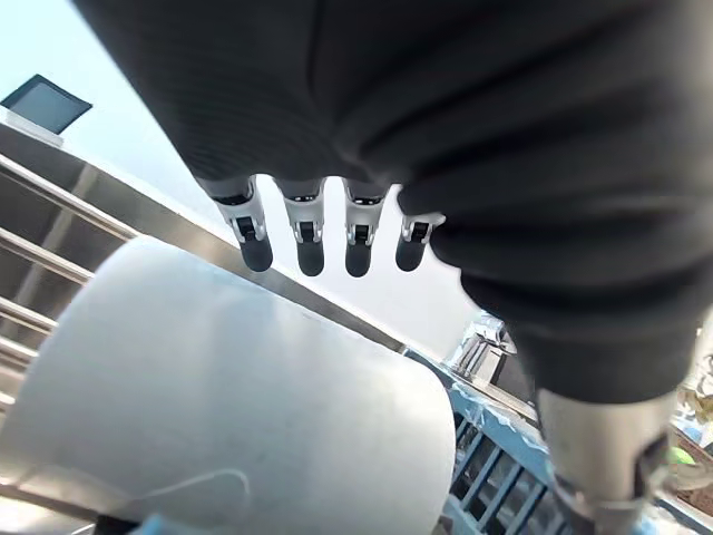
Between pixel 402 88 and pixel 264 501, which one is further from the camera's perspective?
pixel 264 501

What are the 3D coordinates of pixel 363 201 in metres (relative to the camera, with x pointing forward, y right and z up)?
(0.146, -0.001, 0.033)

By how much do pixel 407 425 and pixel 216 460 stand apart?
0.053 m

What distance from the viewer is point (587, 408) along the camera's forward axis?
0.068m

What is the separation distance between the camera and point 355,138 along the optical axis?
6.9cm

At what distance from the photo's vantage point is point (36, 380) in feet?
0.256

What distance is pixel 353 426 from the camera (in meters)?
0.096

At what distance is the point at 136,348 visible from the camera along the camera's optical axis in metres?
0.085

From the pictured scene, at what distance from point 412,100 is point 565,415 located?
7.1 cm

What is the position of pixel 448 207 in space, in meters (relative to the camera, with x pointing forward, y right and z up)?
(0.070, 0.017, 0.014)

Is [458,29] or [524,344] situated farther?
[524,344]

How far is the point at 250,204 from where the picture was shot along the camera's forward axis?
0.124 meters

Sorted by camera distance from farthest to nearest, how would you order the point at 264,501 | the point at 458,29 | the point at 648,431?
the point at 264,501, the point at 648,431, the point at 458,29

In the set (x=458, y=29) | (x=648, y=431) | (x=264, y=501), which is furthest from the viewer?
(x=264, y=501)

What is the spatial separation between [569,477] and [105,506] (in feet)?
0.388

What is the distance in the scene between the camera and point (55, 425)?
7.8 cm

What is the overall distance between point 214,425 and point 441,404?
69 mm

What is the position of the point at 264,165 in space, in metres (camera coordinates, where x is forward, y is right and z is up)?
(0.086, -0.026, 0.028)

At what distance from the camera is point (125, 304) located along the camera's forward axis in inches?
3.50

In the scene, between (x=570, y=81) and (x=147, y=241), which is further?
(x=147, y=241)

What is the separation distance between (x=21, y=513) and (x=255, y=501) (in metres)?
0.097

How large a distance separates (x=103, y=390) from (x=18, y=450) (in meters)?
0.022

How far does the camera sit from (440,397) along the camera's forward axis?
11.5 cm
